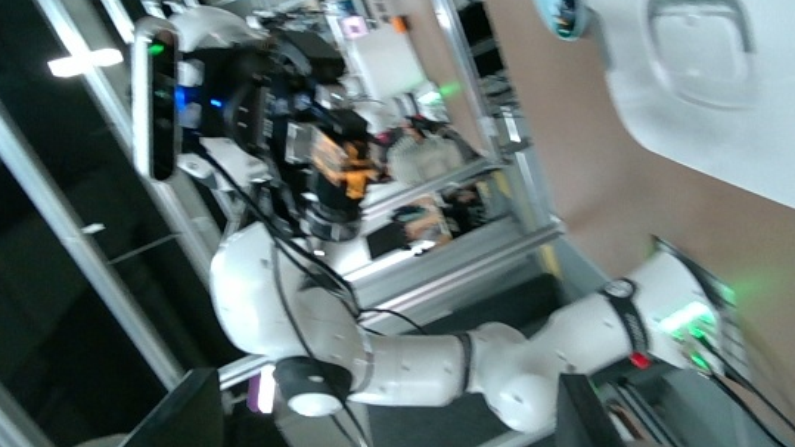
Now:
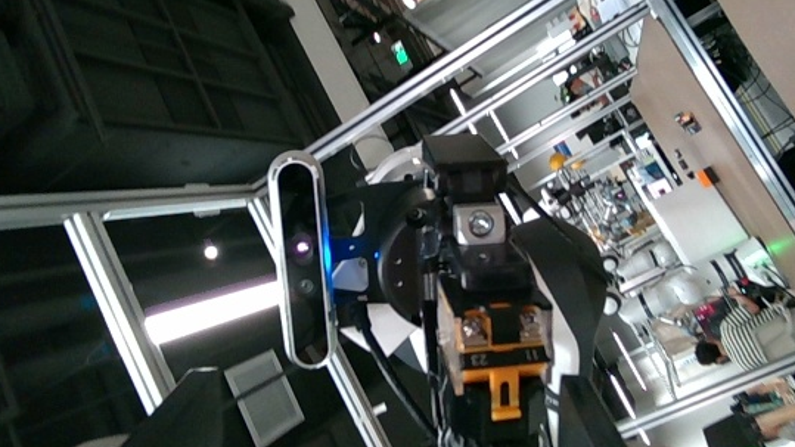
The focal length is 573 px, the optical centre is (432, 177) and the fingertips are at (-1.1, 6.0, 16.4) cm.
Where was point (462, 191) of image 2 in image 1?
[323, 76]
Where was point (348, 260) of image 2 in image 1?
[188, 104]
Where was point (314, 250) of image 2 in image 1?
[171, 96]
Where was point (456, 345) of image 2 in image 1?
[337, 161]
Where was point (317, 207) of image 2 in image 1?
[176, 64]
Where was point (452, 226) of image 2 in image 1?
[314, 96]
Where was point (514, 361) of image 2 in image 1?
[362, 170]
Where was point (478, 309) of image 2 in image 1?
[347, 143]
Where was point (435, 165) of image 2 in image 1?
[307, 59]
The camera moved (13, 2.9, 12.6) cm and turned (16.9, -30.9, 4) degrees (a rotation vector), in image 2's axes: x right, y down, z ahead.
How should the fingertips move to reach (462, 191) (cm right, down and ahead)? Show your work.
In image 1: (323, 76)
Lens distortion: small
Corrected for the turn = (323, 76) rotated by (-16.9, 30.9, -4) degrees = (643, 247)
Disparity in x = 643 - 462 = 181 px
Pixels from centre = 643 - 432 = 211 px
Depth = (focal length * move right - pixels from centre * move ahead) / disparity = (573 * 13 - 211 * 12.6) / 181 = (7449 - 2658.6) / 181 = 4790.4 / 181 = 26.5 cm
Right of the camera = (x - centre x) * depth / focal length = (462 - 432) * 26.5 / 573 = 1.4 cm
Down from the camera = (y - centre y) * depth / focal length = (191 - 177) * 26.5 / 573 = 0.6 cm
Offset = (right, down, depth) - fingertips = (1.4, 0.6, 26.5) - (-1.1, 6.0, 16.4) = (2.5, -5.4, 10.1) cm
Between the fingers? no
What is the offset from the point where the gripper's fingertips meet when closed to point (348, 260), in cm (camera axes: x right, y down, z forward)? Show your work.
In image 1: (188, 104)
Lens distortion: small
Corrected for the turn = (188, 104) rotated by (-16.9, 30.9, -4) degrees = (514, 283)
Disparity in x = 514 - 348 = 166 px
Pixels from centre = 514 - 432 = 82 px
Depth = (focal length * move right - pixels from centre * move ahead) / disparity = (573 * 13 - 82 * 12.6) / 166 = (7449 - 1033.2) / 166 = 6415.8 / 166 = 38.6 cm
Right of the camera = (x - centre x) * depth / focal length = (348 - 432) * 38.6 / 573 = -5.7 cm
Down from the camera = (y - centre y) * depth / focal length = (260 - 177) * 38.6 / 573 = 5.6 cm
Offset = (right, down, depth) - fingertips = (-5.7, 5.6, 38.6) - (-1.1, 6.0, 16.4) = (-4.6, -0.4, 22.2) cm
Between the fingers? no
